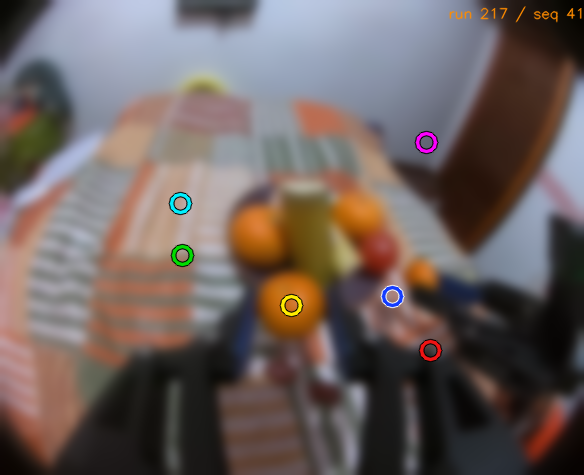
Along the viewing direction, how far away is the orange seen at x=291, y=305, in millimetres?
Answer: It's roughly 102 millimeters from the lens.
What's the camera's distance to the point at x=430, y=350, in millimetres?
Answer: Depth: 63 millimeters.
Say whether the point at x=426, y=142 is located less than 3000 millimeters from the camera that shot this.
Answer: Yes.
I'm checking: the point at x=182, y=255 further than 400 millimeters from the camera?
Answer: No.
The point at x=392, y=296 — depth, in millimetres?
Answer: The camera is 246 millimeters from the point at x=392, y=296.
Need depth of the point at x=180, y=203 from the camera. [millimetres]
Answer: The camera is 258 millimeters from the point at x=180, y=203.
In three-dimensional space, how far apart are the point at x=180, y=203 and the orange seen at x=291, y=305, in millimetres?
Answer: Looks like 224 millimeters.
